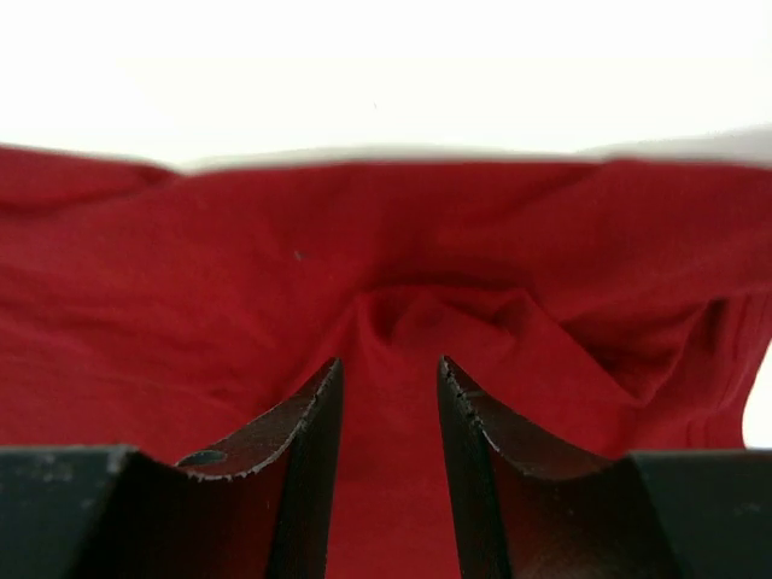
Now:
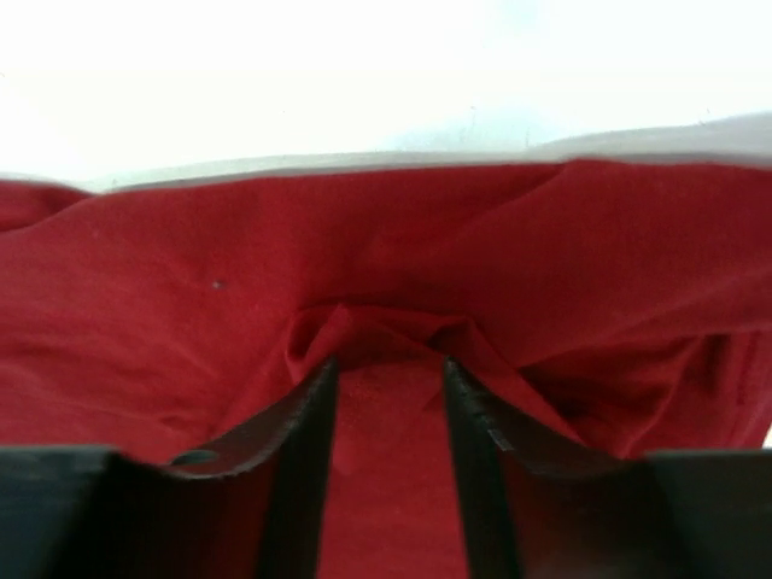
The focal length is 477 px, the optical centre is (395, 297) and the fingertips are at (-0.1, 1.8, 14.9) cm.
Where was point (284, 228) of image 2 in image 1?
[366, 208]
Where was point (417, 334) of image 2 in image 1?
[477, 302]
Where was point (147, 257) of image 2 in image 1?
[232, 232]
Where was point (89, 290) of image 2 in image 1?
[168, 262]
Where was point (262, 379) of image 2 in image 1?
[324, 351]
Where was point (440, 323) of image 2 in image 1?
[496, 293]
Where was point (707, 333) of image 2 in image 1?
[714, 296]
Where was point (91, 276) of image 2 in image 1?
[173, 249]
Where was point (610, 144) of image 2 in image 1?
[641, 149]
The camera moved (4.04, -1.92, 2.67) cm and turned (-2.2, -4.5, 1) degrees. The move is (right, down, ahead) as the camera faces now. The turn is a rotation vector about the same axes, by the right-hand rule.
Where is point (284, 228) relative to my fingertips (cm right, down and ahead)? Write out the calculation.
Match in image 1: (366, 208)
Lens distortion: small
With the camera's turn undone = (366, 208) rotated by (2.2, 4.5, -1) degrees = (402, 189)
Shift in x = 402 - 284 = 118 px
Pixels from centre = 402 - 395 = 7 px
Depth = (focal length × move right - pixels from centre × move ahead) / shift = (477 × 4.04 - 7 × 2.67) / 118 = (1927.08 - 18.69) / 118 = 1908.39 / 118 = 16.2 cm
Right of the camera = (x - centre x) × depth / focal length = (284 - 395) × 16.2 / 477 = -3.8 cm
Down from the camera = (y - centre y) × depth / focal length = (228 - 297) × 16.2 / 477 = -2.3 cm
From the fingertips = (right, down, depth) - fingertips = (-3.8, -2.3, 16.2) - (-0.1, 1.8, 14.9) = (-3.7, -4.1, 1.3) cm
If I closed now, would that point be between the fingertips? no
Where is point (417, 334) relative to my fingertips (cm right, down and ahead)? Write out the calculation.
Match in image 1: (477, 302)
Lens distortion: small
With the camera's turn undone = (477, 302) rotated by (2.2, 4.5, -1) degrees = (516, 282)
Shift in x = 516 - 417 = 99 px
Pixels from centre = 516 - 395 = 121 px
Depth = (focal length × move right - pixels from centre × move ahead) / shift = (477 × 4.04 - 121 × 2.67) / 99 = (1927.08 - 323.07) / 99 = 1604.01 / 99 = 16.2 cm
Right of the camera = (x - centre x) × depth / focal length = (417 - 395) × 16.2 / 477 = 0.7 cm
Down from the camera = (y - centre y) × depth / focal length = (334 - 297) × 16.2 / 477 = 1.3 cm
From the fingertips = (right, down, depth) - fingertips = (0.7, 1.3, 16.2) - (-0.1, 1.8, 14.9) = (0.8, -0.5, 1.3) cm
If I closed now, would that point be between the fingertips? maybe
